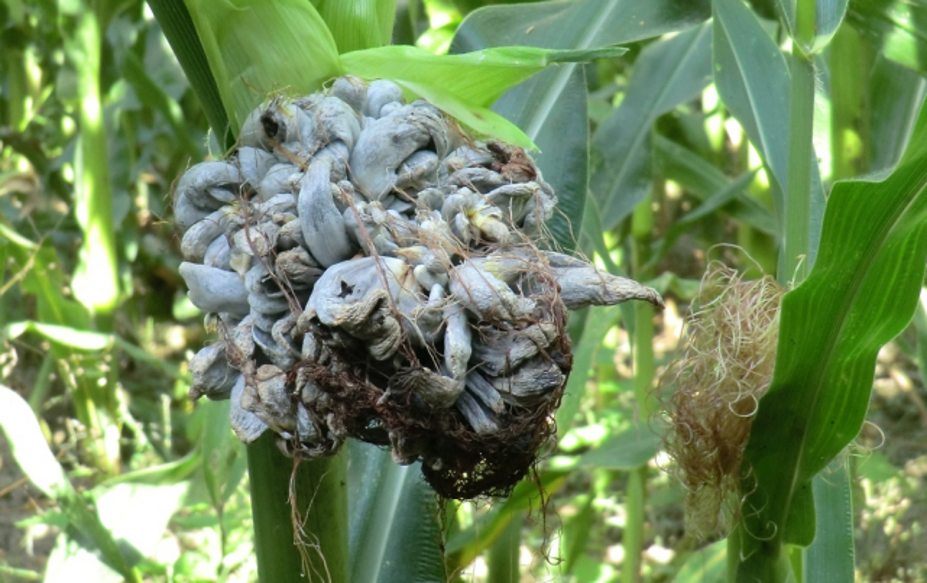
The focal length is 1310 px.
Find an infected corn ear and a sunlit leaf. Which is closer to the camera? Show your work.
Infected corn ear: pixel (383, 288), depth ~ 37.3 cm
Sunlit leaf: pixel (466, 78), depth ~ 42.1 cm
Depths: 37.3 < 42.1
Answer: infected corn ear
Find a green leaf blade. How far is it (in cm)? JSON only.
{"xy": [639, 115], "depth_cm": 79.3}
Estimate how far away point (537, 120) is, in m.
0.573
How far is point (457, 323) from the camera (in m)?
0.374
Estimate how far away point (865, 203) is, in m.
0.454
